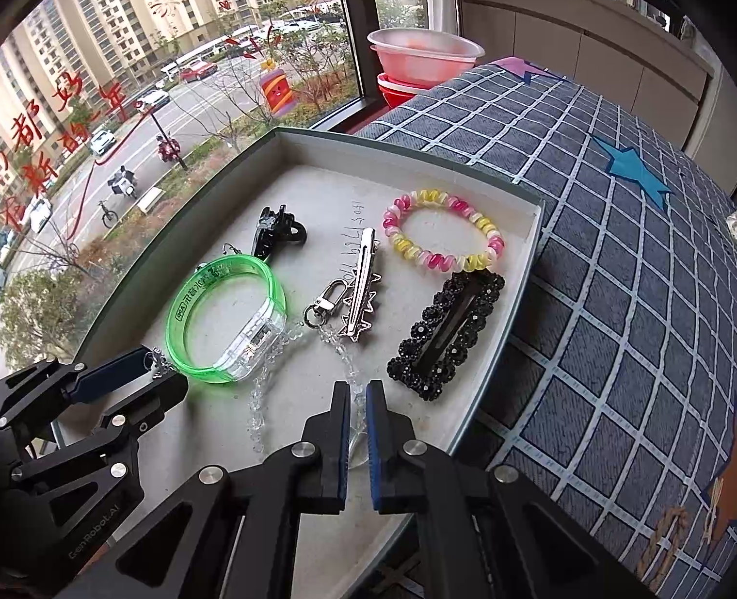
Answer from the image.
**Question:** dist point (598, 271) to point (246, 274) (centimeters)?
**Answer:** 23.1 cm

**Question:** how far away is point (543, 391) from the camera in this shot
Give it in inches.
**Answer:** 5.0 in

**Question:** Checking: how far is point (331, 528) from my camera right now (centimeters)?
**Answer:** 10.4 cm

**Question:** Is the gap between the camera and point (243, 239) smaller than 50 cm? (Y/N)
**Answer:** Y

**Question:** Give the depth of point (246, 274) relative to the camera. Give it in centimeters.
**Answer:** 17.4 cm

